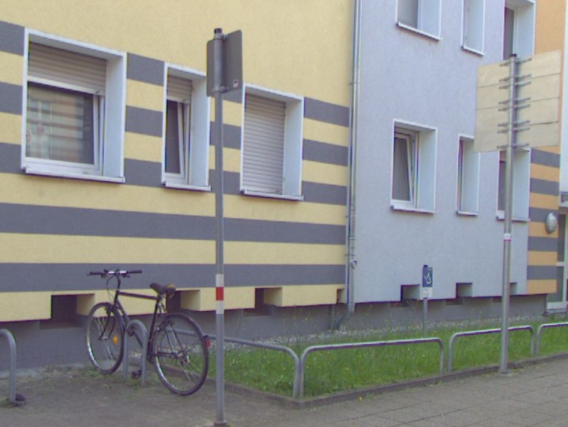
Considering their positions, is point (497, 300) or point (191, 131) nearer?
point (191, 131)

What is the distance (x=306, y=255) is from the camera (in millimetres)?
10578

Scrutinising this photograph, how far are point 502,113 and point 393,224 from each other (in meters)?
3.21

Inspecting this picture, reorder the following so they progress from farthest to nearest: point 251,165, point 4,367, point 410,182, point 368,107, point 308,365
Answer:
point 410,182
point 368,107
point 251,165
point 308,365
point 4,367

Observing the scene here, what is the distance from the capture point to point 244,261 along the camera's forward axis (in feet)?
31.3

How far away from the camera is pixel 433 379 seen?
8.03 meters

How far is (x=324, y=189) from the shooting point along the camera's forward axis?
428 inches

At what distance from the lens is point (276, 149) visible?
34.5 ft

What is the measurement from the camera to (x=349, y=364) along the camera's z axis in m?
7.97

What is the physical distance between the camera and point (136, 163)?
26.6 ft

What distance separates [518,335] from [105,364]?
6447 mm

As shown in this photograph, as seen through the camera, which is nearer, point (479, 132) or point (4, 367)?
point (4, 367)

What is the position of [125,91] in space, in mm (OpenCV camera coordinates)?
(-1724, -1285, 8006)

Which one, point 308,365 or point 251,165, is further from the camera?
point 251,165

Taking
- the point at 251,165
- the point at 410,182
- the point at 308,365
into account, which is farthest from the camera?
the point at 410,182

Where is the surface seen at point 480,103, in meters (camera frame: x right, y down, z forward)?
(2.28, -1.25, 9.61)

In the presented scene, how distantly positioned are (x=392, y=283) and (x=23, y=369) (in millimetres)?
6775

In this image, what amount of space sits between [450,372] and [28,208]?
4.71 metres

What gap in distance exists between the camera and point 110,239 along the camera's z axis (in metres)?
7.84

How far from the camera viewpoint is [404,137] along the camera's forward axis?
44.7 feet

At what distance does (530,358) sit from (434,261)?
3.56 metres

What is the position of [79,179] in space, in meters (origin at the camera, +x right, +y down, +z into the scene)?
(-2.11, -0.35, 7.50)

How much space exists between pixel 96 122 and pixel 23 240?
177 centimetres
